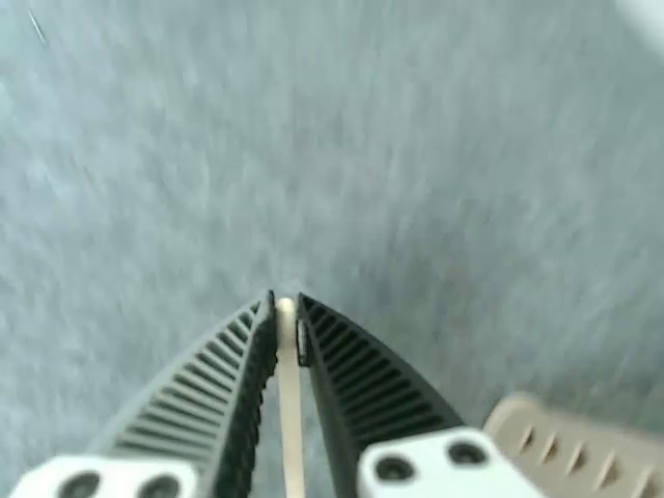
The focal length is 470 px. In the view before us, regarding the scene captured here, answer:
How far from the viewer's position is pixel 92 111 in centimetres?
22.3

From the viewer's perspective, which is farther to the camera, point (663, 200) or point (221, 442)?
point (663, 200)

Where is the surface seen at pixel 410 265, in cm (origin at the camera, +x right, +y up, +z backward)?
(4.7, -1.0, -24.8)

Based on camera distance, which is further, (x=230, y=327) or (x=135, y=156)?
(x=135, y=156)

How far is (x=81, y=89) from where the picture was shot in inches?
8.74

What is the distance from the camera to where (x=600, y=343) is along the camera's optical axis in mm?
275

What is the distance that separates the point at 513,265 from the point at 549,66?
0.116 meters

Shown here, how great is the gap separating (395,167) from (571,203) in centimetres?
10.6

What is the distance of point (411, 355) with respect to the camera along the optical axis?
24.5 cm

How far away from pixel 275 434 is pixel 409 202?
134 millimetres

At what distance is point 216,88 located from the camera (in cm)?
23.5

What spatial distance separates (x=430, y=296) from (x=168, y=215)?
139 mm

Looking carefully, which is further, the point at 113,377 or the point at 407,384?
the point at 113,377

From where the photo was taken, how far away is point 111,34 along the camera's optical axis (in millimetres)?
224

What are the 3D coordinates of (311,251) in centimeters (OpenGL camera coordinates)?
(-0.5, -0.3, -23.7)

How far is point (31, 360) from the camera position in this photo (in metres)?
0.210

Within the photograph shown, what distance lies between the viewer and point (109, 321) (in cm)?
21.7
